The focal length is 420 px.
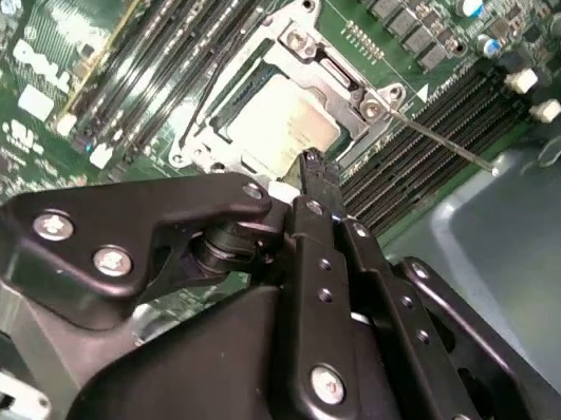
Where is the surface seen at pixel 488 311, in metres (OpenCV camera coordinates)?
(0.084, 0.041, 0.169)

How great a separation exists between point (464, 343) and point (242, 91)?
0.136m

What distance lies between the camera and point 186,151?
0.202m

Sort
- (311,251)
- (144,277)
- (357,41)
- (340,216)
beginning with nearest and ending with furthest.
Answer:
(144,277), (311,251), (340,216), (357,41)

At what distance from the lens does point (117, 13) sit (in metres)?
0.173

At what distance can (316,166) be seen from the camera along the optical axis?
16.0 centimetres

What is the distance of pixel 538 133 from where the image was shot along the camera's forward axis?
7.86 inches

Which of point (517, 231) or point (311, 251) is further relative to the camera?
point (517, 231)

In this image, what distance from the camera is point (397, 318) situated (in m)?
0.090

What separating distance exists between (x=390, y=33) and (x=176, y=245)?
0.136m

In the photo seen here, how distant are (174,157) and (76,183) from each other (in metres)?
0.055

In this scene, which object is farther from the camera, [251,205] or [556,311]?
[556,311]

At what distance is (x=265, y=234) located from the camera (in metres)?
0.114

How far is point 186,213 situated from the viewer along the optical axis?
3.73 inches

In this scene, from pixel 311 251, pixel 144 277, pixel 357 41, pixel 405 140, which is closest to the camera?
pixel 144 277

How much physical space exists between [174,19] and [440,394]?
0.542 ft

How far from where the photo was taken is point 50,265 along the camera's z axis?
0.214 ft

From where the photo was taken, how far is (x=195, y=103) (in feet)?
0.631

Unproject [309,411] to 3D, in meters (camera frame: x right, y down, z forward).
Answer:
(0.004, 0.028, 0.060)

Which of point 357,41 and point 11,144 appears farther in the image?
point 11,144

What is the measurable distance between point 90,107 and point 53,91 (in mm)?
21

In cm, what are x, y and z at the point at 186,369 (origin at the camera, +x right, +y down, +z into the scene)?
(-1.4, 2.4, 6.4)
